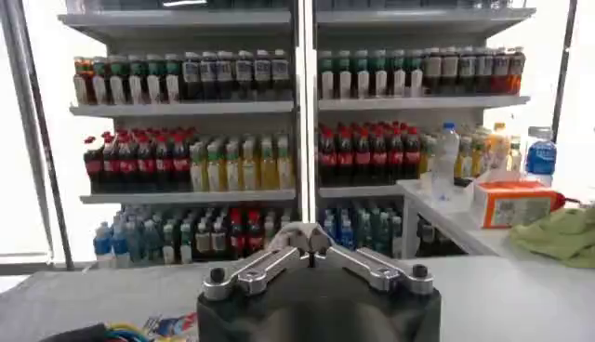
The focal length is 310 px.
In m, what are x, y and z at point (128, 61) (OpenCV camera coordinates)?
(-0.688, -0.457, 1.215)

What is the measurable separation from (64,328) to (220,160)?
2.988ft

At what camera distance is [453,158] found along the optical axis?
2.886 ft

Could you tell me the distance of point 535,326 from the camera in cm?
38.7

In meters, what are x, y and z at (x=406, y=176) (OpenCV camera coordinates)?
(0.446, -0.002, 1.300)

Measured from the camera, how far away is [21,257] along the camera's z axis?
202.3cm

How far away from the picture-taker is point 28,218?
1954mm

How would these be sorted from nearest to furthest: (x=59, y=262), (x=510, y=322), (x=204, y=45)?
(x=510, y=322) → (x=204, y=45) → (x=59, y=262)

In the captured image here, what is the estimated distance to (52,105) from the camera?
71.08 inches

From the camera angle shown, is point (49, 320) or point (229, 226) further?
point (229, 226)

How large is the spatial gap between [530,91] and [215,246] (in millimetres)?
1863

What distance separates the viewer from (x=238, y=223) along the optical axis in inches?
50.97

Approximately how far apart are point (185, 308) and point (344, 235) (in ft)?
3.069

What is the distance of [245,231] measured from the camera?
1.314m

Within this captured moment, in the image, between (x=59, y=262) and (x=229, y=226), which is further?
(x=59, y=262)

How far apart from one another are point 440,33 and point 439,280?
1.360 metres

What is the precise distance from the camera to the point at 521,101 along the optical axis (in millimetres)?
1265

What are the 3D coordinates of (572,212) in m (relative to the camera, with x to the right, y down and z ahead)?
(0.511, 0.067, 0.573)

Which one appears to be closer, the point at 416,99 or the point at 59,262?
the point at 416,99

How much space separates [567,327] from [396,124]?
1203 millimetres

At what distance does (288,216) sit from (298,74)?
0.619 m

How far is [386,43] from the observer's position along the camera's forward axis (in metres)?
1.479

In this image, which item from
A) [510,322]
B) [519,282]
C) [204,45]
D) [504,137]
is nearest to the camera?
[510,322]
